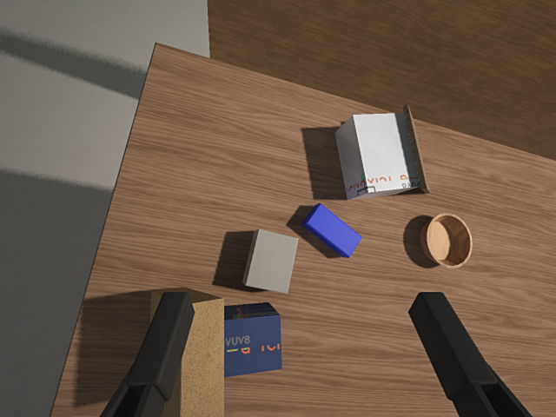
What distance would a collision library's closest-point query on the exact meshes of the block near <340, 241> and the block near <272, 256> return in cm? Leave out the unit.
2.0

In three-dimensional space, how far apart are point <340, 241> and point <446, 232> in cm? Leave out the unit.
16.0

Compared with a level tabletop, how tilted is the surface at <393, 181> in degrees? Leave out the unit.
0

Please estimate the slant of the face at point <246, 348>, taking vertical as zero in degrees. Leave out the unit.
90

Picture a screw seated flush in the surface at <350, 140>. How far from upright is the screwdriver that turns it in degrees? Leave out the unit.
90

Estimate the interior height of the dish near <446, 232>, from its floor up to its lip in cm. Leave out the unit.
1.7

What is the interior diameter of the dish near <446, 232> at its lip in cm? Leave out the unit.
6.1

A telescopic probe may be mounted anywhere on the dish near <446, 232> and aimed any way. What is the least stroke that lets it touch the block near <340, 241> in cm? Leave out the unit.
8.4

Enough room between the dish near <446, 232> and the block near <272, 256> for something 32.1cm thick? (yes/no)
no

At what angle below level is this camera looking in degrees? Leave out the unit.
74

